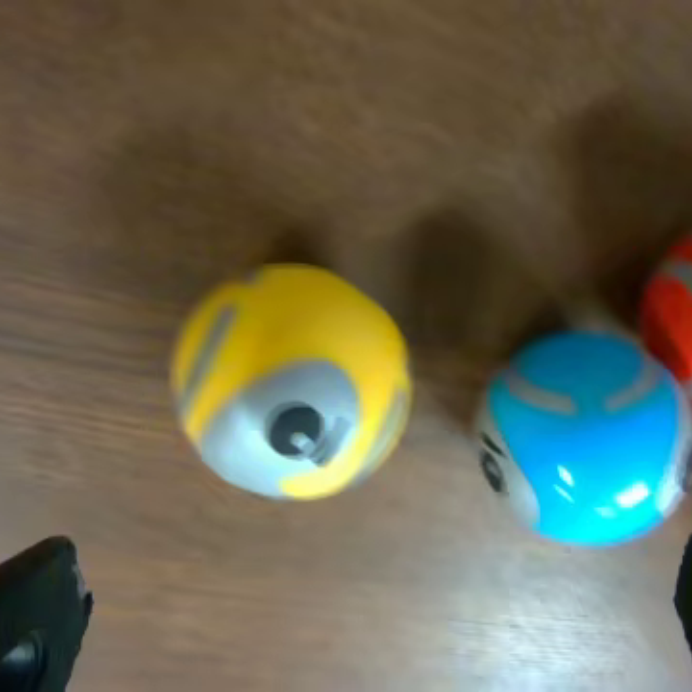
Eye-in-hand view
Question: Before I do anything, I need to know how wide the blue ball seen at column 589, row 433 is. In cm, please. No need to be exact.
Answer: From the image, the width of the blue ball seen at column 589, row 433 is estimated at 5 centimetres.

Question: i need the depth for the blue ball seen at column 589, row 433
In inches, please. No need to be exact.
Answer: From the viewpoint of this photo, the blue ball seen at column 589, row 433 is 6 inches away.

